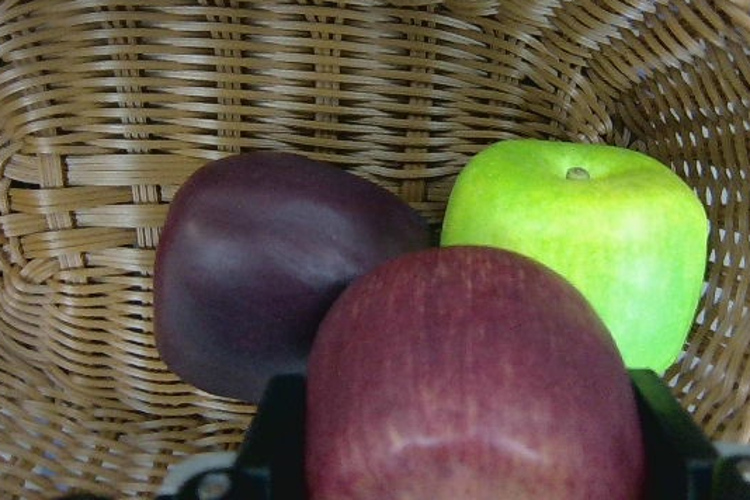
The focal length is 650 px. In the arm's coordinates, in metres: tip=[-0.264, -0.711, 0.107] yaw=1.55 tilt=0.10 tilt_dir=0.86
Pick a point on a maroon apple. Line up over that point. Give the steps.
Maroon apple: at (466, 379)
Spot straight below the gripper: (423, 269)
Error right in the image ≈ -0.003 m
Error up in the image ≈ 0.024 m (measured in the arm's xy plane; from this camera angle, the point appears below the landing spot)
Image right, in the arm's axes = (cos(yaw), sin(yaw)) = (cos(1.55), sin(1.55)) = (0.021, 1.000)
Image up, in the arm's axes = (-sin(yaw), cos(yaw)) = (-1.000, 0.021)
Move = error right × image right + error up × image up = -0.003 × (0.021, 1.000) + 0.024 × (-1.000, 0.021) = (-0.024, -0.002) m
Goal = tip + move = (-0.264, -0.711) + (-0.024, -0.002) = (-0.288, -0.713) m
Distance to move = √((-0.024)² + (-0.002)²) = 0.024 m
Lined up already (within 0.02 m)? 0.024 ≥ 0.02, so no
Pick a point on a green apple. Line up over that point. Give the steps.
Green apple: at (600, 212)
Spot straight below the gripper: (423, 269)
Error right in the image ≈ 0.043 m
Error up in the image ≈ 0.040 m
Image right, in the arm's axes = (cos(yaw), sin(yaw)) = (cos(1.55), sin(1.55)) = (0.021, 1.000)
Image up, in the arm's axes = (-sin(yaw), cos(yaw)) = (-1.000, 0.021)
Move = error right × image right + error up × image up = 0.043 × (0.021, 1.000) + 0.040 × (-1.000, 0.021) = (-0.039, 0.044) m
Goal = tip + move = (-0.264, -0.711) + (-0.039, 0.044) = (-0.303, -0.667) m
Distance to move = √((-0.039)² + 0.044²) = 0.059 m
Lined up already (within 0.02 m)? 0.059 ≥ 0.02, so no
